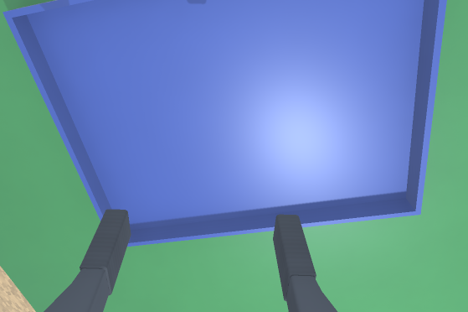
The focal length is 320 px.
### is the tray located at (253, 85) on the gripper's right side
Yes.

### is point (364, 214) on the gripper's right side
Yes.

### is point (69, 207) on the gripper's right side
No.

